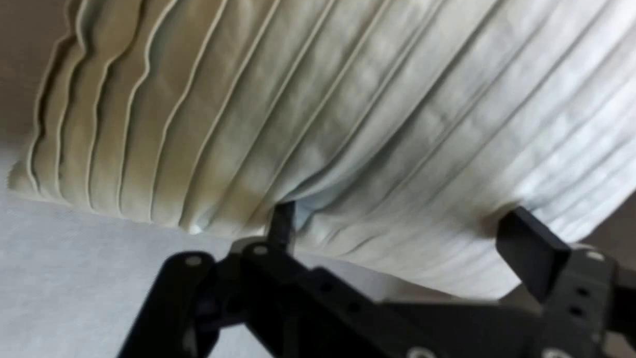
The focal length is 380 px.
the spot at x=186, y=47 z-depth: 0.126 m
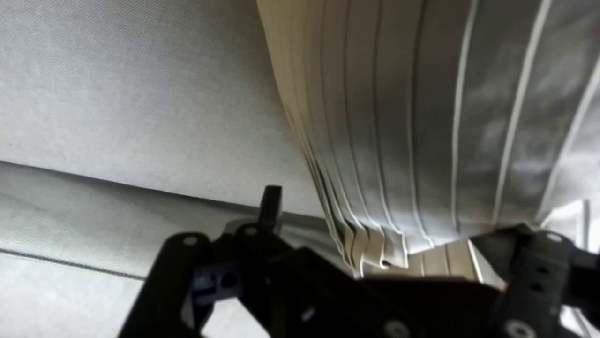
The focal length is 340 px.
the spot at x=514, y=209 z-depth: 0.124 m
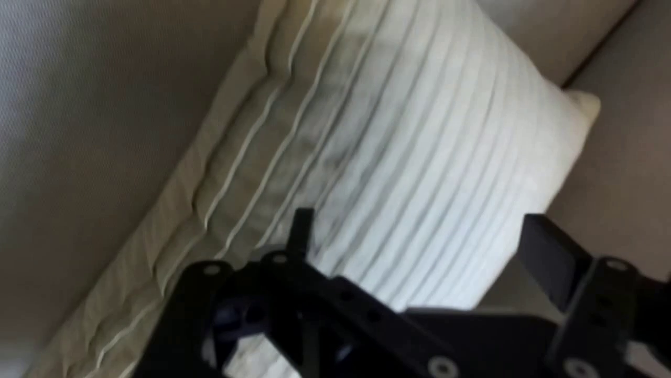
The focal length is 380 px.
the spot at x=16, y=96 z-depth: 0.214 m
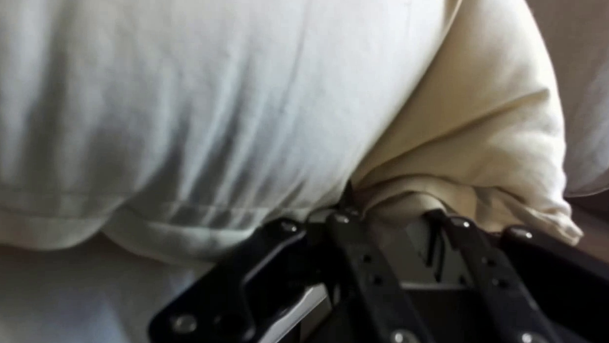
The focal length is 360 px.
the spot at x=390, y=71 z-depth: 0.132 m
